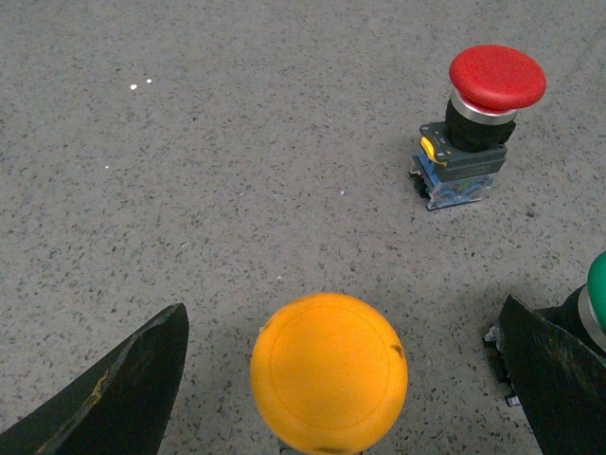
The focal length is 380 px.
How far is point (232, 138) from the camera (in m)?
0.23
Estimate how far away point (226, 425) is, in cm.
14.7
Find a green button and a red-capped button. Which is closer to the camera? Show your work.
Green button: at (597, 277), depth ≈ 10.6 cm
Red-capped button: at (495, 76), depth ≈ 14.9 cm
Compare the depths: 10.6 < 14.9
Closer to the camera: green button
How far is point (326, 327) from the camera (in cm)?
9.2
